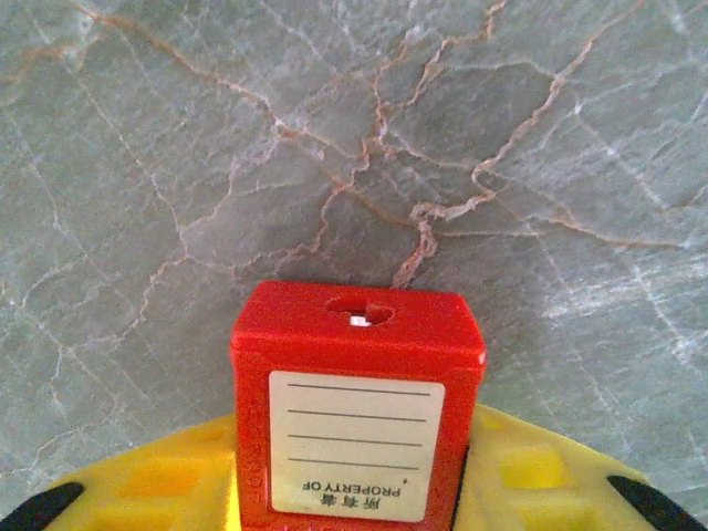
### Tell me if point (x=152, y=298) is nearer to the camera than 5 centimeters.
No

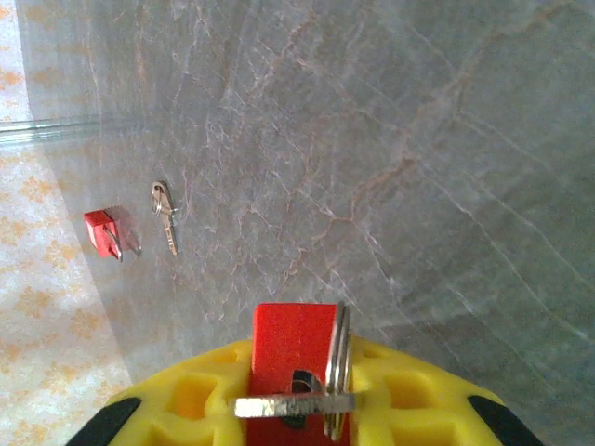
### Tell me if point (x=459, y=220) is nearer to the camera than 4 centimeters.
No

